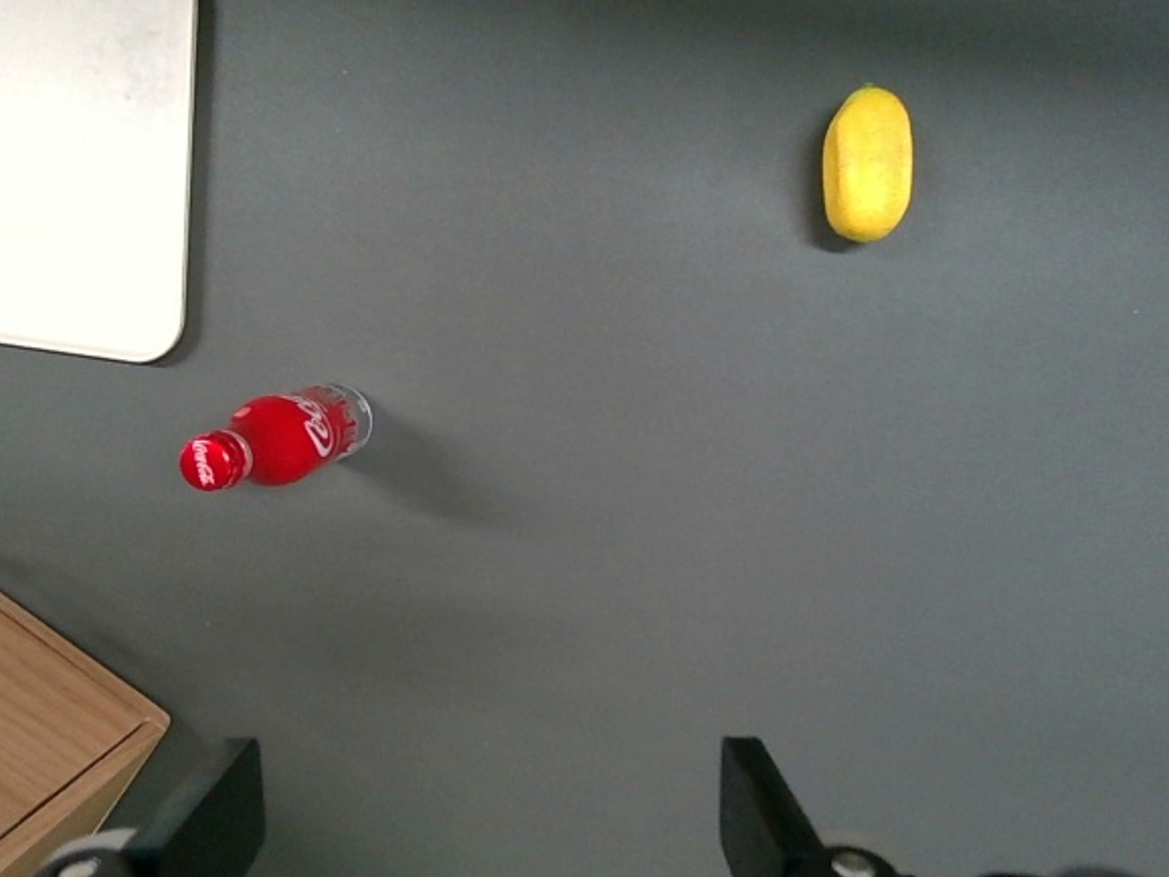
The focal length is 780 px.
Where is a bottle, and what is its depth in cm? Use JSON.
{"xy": [282, 435], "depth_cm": 41.9}
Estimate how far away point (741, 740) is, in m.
0.132
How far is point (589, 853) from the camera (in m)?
0.591
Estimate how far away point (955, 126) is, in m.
0.474
